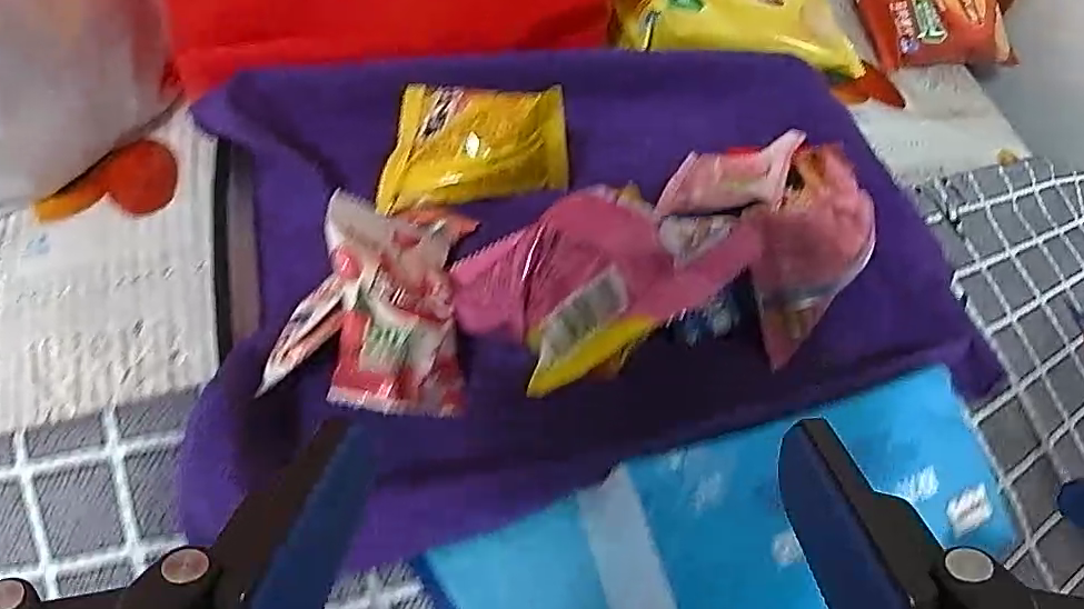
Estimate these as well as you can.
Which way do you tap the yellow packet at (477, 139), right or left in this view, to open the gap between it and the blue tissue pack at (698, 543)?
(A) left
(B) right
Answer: (A)
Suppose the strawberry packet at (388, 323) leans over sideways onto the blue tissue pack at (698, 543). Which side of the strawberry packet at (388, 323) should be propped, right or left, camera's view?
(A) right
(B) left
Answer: (A)
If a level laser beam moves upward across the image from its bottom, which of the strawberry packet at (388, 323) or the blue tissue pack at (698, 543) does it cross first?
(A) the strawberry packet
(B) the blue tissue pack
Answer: (B)
